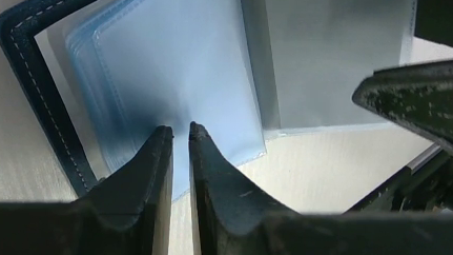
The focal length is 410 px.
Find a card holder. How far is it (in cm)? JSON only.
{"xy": [18, 27], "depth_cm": 10.3}
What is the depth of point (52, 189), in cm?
13.6
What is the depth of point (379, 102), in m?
0.122
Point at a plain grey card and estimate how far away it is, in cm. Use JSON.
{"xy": [326, 2], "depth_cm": 13.9}
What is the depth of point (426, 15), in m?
0.140
